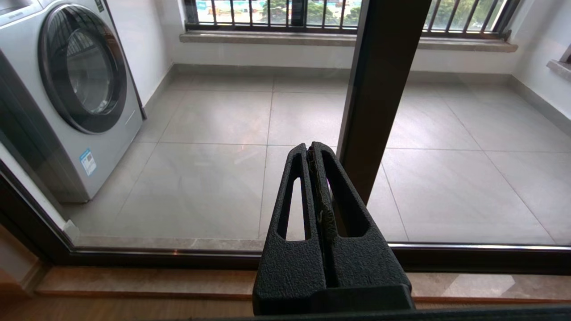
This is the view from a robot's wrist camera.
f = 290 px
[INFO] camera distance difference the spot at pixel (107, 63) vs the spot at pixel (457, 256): 0.25 m.
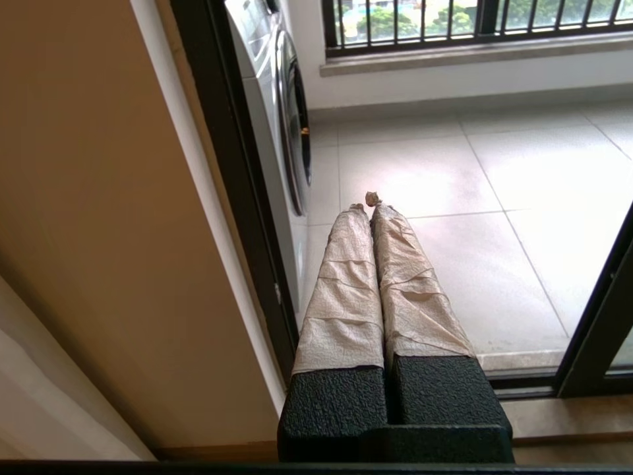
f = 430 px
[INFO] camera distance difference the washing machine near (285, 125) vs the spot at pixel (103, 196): 0.46 m.
